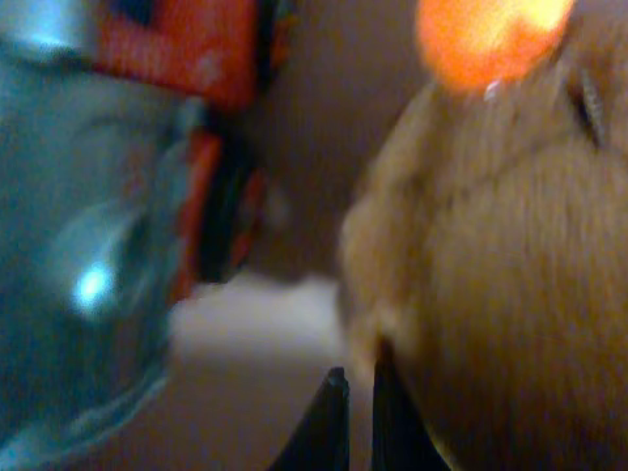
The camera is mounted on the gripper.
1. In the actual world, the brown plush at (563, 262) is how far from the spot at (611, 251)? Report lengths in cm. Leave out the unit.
1.4
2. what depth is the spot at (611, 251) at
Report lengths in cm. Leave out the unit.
11.1
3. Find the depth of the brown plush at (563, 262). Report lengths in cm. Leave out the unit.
11.3
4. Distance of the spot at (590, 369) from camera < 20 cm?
Yes.
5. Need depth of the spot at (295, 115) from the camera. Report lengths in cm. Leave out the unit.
10.9
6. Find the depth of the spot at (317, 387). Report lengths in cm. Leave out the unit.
12.5
